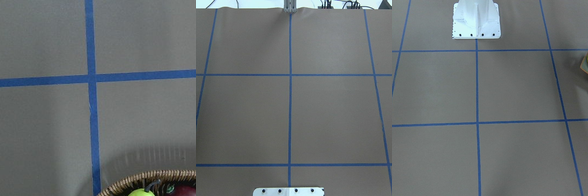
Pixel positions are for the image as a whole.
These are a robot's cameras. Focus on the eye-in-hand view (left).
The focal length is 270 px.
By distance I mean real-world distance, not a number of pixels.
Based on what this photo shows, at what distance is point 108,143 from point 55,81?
0.104 m

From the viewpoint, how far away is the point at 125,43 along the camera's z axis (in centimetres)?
33.7

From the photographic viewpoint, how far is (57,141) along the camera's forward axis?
0.337m

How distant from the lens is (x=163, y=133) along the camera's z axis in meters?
0.338

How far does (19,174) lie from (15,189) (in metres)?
0.020

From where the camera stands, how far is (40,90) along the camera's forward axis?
1.104 ft

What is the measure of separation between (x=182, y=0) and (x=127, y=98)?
0.457 ft

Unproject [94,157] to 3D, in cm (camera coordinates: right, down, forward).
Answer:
(-0.4, 7.6, 33.7)

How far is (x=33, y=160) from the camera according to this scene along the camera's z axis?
13.25 inches

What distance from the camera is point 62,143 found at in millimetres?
337

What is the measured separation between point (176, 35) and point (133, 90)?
0.088 m

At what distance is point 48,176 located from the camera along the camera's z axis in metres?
0.337

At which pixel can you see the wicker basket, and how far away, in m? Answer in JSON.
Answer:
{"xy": [172, 173], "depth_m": 0.298}

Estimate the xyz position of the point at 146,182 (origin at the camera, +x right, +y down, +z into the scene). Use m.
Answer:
(0.056, 0.097, 0.304)

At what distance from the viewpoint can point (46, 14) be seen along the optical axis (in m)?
0.336
